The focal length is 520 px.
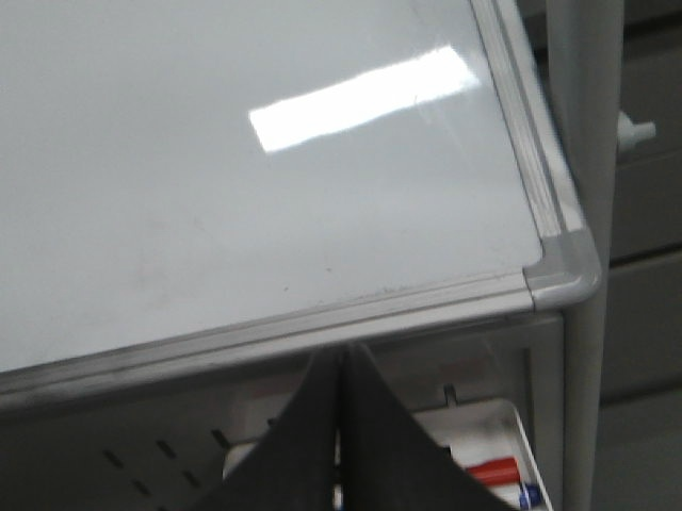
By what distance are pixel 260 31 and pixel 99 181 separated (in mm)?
112

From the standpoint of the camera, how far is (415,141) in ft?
0.813

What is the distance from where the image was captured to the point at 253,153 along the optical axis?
0.259 meters

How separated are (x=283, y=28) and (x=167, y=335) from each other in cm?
16.3

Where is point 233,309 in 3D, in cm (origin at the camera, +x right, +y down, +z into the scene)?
(-5.2, 3.0, 24.5)

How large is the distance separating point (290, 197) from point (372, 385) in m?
0.169

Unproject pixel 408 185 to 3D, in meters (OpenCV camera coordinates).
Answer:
(0.030, -0.028, 0.245)

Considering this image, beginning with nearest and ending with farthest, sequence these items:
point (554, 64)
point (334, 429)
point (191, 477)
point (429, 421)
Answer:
1. point (334, 429)
2. point (554, 64)
3. point (429, 421)
4. point (191, 477)

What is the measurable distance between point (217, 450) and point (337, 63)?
0.272 m

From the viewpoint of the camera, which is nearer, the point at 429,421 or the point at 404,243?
the point at 404,243

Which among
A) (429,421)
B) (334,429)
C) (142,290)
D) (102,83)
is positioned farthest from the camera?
(429,421)

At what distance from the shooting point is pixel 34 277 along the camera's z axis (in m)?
0.260

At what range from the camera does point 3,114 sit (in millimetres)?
278

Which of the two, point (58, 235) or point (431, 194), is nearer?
point (431, 194)

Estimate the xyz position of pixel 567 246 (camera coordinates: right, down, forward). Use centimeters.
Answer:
(9.6, 0.1, 22.7)

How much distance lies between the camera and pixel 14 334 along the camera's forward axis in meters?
0.256

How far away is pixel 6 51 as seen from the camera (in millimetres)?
285

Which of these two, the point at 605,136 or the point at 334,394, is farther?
the point at 605,136

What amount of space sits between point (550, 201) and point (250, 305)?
143 millimetres

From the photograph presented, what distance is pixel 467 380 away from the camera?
33.8 centimetres

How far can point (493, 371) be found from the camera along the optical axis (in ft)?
1.080

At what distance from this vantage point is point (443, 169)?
0.243 m

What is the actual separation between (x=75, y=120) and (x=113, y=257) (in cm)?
7.6
